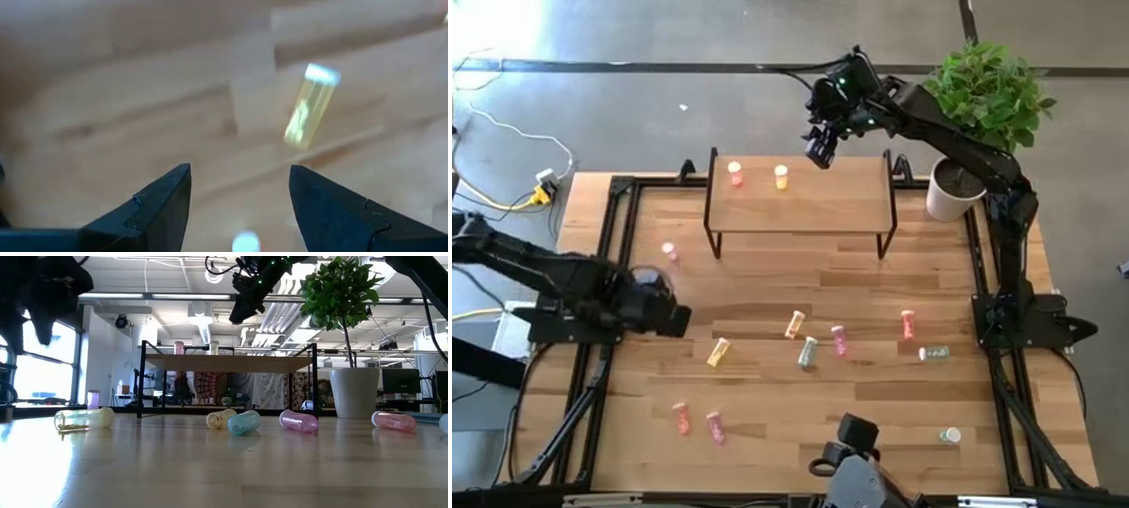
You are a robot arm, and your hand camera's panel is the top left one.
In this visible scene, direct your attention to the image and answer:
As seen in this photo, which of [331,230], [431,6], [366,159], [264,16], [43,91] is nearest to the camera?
[331,230]

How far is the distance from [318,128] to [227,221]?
0.13 meters

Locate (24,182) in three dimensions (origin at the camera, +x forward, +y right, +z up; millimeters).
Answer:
(204, -155, -44)

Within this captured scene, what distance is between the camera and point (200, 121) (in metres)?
0.23

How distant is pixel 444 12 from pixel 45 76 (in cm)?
34.4

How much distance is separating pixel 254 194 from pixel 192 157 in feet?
0.26

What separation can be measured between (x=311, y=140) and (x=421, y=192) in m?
0.19

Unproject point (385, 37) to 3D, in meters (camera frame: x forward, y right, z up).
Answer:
(0.249, 0.150, 0.082)

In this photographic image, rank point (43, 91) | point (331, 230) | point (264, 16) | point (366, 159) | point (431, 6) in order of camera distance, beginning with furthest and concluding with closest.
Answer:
1. point (366, 159)
2. point (431, 6)
3. point (264, 16)
4. point (43, 91)
5. point (331, 230)

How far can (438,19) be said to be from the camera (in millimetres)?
252

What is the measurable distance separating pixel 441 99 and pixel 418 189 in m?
0.12

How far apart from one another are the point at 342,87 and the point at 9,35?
0.876 feet

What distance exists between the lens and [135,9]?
191 millimetres

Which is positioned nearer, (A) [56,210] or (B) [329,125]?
(A) [56,210]

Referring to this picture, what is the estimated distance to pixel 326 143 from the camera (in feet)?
0.90

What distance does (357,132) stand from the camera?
280 millimetres

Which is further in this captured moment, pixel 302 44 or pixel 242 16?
pixel 302 44

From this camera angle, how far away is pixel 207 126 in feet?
0.78

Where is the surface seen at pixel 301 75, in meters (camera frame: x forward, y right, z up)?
(0.241, 0.069, 0.046)

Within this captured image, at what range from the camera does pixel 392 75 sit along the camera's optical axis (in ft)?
0.87

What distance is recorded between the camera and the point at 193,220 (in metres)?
0.27

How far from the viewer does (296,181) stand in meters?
0.10
